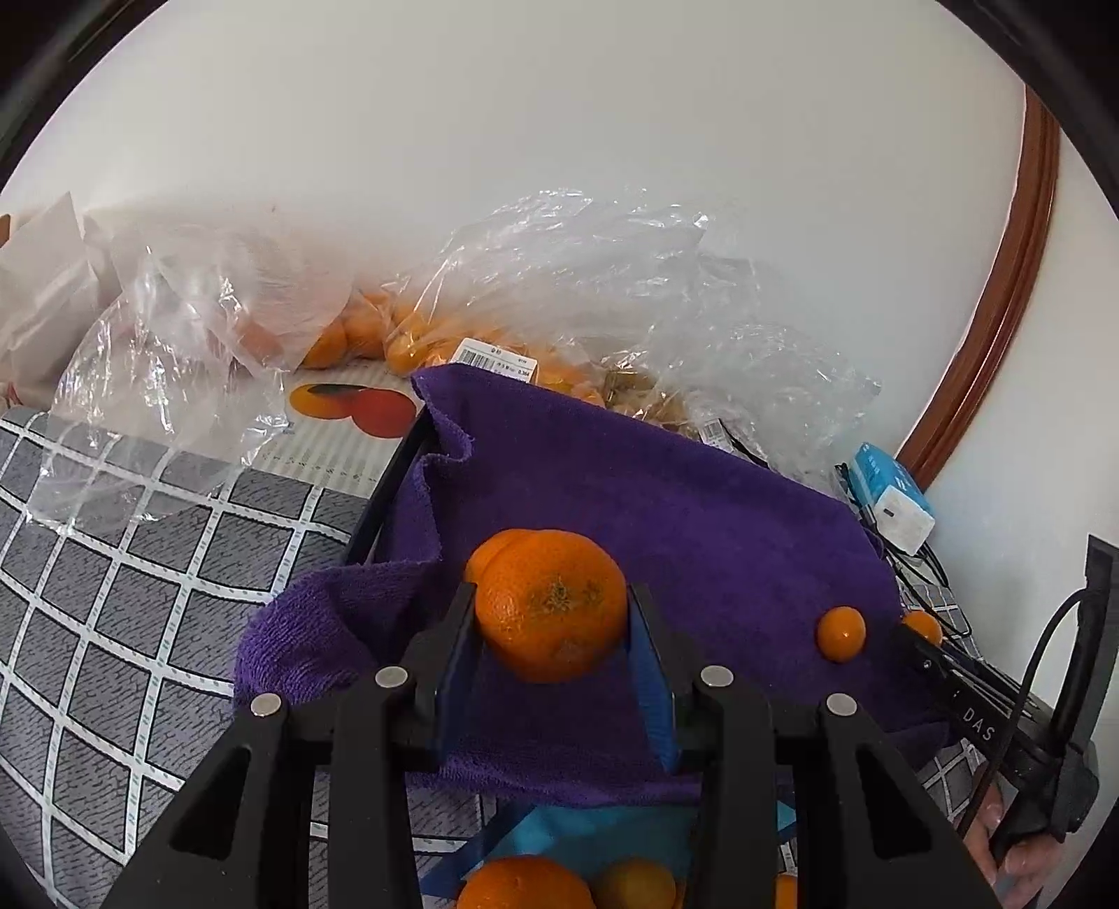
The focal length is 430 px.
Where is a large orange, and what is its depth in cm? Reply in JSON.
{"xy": [550, 604], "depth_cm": 10.1}
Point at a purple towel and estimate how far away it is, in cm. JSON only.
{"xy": [743, 556], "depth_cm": 25.2}
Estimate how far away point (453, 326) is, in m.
0.29
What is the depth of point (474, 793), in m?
0.11
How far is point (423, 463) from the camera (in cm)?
17.1
